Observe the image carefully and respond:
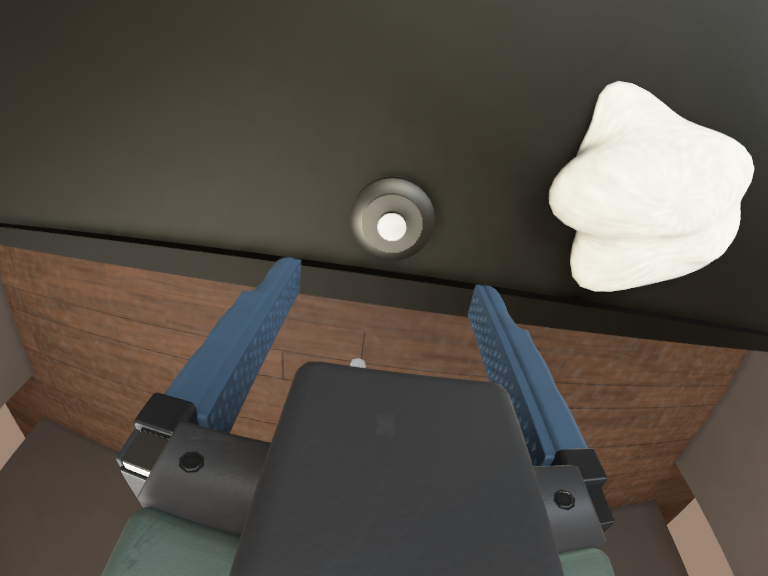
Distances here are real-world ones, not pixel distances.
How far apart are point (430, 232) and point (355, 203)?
7.1cm

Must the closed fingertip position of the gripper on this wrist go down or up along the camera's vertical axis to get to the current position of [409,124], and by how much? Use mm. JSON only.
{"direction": "up", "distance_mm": 139}

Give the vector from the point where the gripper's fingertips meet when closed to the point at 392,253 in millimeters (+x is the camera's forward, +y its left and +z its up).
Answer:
(157, -6, 31)

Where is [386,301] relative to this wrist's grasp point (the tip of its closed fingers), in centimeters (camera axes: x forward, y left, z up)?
(17.6, -0.1, -1.3)

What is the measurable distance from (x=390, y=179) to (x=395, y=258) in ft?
0.237

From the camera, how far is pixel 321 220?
329 mm

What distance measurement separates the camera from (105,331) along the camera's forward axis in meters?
1.321

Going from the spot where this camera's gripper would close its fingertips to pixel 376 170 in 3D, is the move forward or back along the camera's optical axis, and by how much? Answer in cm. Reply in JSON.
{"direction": "forward", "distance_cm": 13.9}

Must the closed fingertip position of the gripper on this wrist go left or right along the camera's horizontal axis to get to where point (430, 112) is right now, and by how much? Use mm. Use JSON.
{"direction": "right", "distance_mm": 38}

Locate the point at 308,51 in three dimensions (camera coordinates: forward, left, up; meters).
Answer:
(0.262, 0.065, 0.203)

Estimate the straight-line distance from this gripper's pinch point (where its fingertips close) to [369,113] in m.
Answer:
0.190

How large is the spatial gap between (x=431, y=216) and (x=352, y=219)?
0.069m

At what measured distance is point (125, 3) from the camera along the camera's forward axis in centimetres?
22.5

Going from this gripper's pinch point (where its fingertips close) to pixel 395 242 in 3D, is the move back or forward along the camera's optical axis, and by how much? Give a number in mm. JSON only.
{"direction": "forward", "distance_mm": 145}

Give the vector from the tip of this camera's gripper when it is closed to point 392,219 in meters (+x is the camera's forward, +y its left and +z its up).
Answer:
(0.127, -0.006, 0.056)

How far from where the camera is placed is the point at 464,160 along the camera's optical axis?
0.300m

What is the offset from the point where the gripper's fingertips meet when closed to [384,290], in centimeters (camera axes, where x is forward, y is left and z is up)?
(17.1, 0.1, -0.2)

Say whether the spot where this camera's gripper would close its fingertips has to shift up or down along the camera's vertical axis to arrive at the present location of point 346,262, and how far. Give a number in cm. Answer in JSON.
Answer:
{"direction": "up", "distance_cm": 2.4}

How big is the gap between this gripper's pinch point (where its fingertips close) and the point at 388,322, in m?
1.072

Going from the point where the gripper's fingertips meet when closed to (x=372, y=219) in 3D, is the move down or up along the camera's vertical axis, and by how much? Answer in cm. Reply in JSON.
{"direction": "up", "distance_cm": 5.8}
